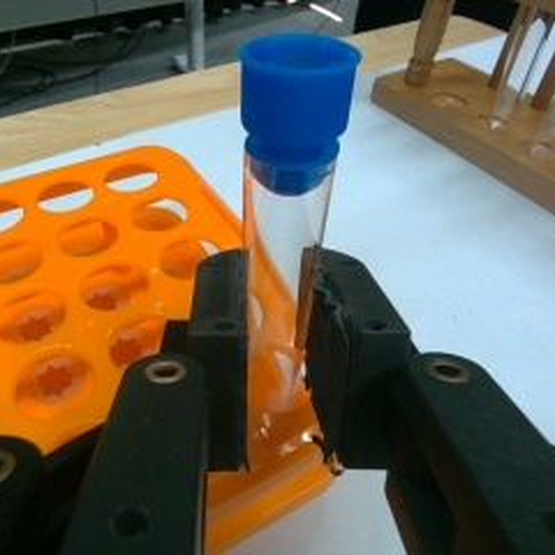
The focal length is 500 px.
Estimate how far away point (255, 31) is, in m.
2.081
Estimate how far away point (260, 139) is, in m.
0.060
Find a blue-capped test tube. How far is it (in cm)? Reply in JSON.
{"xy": [306, 121], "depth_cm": 5.7}
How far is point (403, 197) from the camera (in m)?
0.244
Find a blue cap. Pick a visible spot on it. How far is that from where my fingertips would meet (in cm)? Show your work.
Where the fingertips would meet: at (271, 312), depth ≈ 11.4 cm
Blue cap: at (301, 89), depth ≈ 5.4 cm
Forward = object depth - fingertip depth = 5.4 - 11.4 = -6.0 cm
Right of the fingertips ≈ -0.2 cm
Down from the fingertips ≈ -2.8 cm
Straight-line distance = sqrt(forward^2 + right^2 + down^2) = sqrt((-6.0)^2 + (-0.2)^2 + (-2.8)^2) = 6.6 cm
